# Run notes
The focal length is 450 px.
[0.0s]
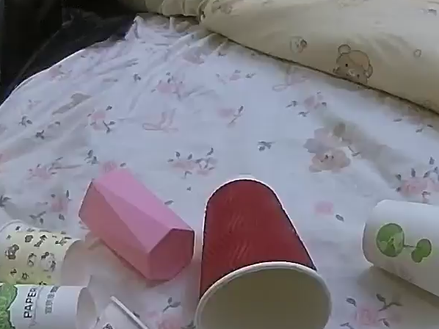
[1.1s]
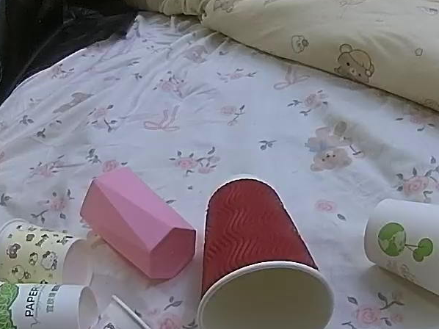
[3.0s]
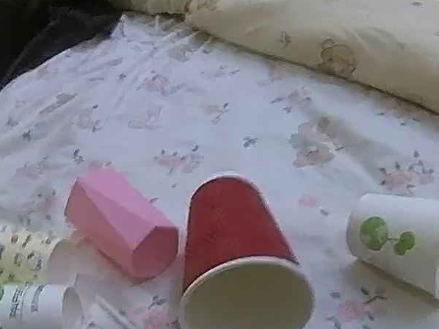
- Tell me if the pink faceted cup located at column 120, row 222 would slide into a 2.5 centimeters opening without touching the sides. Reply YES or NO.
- NO
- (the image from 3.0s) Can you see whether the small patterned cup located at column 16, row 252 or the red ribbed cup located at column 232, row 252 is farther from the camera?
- The small patterned cup is further.
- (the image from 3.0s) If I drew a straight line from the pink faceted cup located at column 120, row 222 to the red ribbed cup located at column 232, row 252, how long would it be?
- approx 12.5 centimeters
